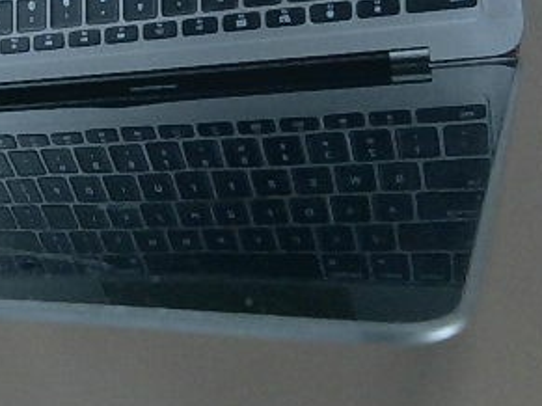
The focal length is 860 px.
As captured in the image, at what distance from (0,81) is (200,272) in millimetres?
260

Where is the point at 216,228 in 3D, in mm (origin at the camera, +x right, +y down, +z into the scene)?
(-12, 6, 195)

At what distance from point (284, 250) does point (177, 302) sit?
29 mm

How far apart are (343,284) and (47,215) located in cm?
9.4

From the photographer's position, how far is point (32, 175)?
26.1 cm

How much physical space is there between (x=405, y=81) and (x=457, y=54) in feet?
0.072

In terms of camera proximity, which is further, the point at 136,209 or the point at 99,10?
the point at 99,10

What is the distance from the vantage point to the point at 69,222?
8.26 inches

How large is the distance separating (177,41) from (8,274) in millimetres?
203

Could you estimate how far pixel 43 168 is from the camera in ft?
0.878

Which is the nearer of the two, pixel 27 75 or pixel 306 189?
pixel 306 189

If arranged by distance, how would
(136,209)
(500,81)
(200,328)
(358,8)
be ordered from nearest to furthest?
(200,328) < (136,209) < (500,81) < (358,8)

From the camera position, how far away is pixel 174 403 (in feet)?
1.227

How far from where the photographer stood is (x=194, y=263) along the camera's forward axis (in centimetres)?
17.5

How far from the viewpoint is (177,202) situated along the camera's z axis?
0.217 m

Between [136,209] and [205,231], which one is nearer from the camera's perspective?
[205,231]

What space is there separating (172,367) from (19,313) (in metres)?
0.221

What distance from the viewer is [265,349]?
14.17 inches

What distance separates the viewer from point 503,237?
328 millimetres

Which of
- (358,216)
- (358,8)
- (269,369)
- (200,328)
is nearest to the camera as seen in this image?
(200,328)

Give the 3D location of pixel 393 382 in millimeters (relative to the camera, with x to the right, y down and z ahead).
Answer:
(46, 68, 342)

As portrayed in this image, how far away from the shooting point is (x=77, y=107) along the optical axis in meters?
0.370

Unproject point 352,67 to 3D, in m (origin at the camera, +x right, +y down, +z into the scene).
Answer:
(0.032, -0.053, 0.339)
